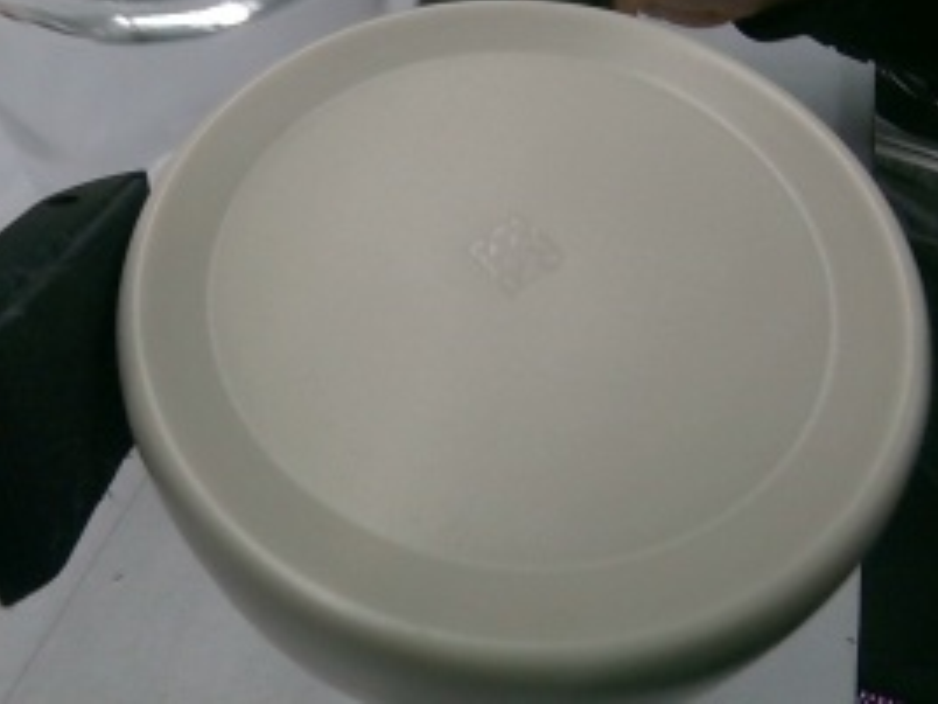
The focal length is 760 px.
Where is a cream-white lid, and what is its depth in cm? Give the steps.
Pixel: (526, 337)
Edges: (120, 352), (925, 352)
Span in the image = 925 − 120 = 805 px
Actual span ≈ 8.1 cm
Depth = focal length × actual span ÷ span in the image = 760 × 8.1 ÷ 805 = 7.6 cm
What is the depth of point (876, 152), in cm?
32.2
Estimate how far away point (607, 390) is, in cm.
7.7
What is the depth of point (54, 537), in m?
0.078
